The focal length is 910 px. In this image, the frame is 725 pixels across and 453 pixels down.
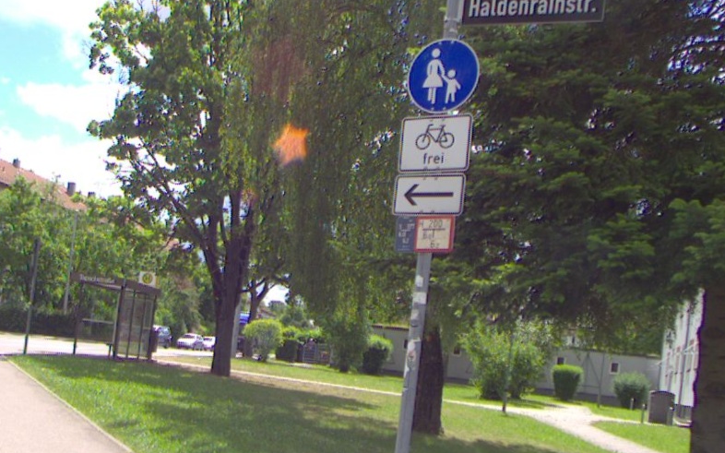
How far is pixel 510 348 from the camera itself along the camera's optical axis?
1514 inches

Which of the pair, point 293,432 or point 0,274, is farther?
point 0,274

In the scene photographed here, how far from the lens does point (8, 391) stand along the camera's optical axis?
13101 millimetres

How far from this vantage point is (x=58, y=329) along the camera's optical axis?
63.4m

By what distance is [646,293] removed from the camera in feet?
22.7

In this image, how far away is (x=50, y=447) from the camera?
8157mm

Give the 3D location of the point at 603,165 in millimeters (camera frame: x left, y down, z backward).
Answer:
(-1828, -425, -7597)

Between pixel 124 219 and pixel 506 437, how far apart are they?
1424 centimetres

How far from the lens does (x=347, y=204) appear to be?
17.7 metres

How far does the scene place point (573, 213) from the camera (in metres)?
8.14

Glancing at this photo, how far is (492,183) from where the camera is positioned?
7.50m

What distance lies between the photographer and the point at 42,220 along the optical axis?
64.0m

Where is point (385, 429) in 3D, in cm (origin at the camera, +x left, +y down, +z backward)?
(-42, 380, -1771)

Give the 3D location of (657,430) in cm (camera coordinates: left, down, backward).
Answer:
(-918, 628, -3015)

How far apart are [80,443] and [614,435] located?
22.2 meters

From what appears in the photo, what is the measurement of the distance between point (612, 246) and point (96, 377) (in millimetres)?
13915

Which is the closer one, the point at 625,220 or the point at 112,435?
the point at 625,220

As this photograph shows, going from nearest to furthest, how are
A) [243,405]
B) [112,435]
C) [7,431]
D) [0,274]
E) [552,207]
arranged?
[552,207] → [7,431] → [112,435] → [243,405] → [0,274]

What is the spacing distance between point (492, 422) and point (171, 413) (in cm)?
1420

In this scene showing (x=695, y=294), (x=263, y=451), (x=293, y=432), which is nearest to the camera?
(x=695, y=294)

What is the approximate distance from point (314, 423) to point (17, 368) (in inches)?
263

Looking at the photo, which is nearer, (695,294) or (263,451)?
(695,294)

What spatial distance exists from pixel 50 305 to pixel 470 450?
2334 inches
